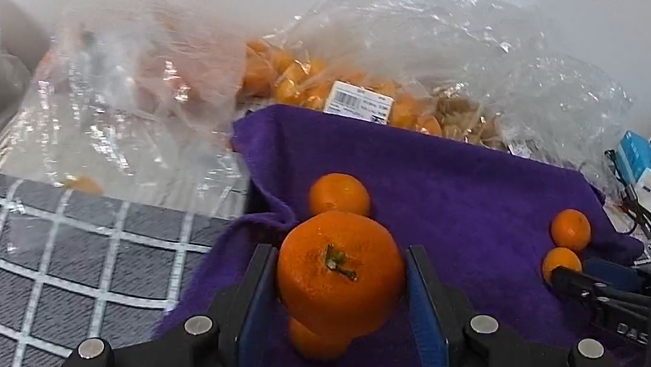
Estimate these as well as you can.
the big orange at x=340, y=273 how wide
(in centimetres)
~3.8 centimeters
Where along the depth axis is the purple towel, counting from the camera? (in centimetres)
~30.2 centimeters
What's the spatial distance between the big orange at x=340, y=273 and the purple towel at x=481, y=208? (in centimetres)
~23.6 centimeters
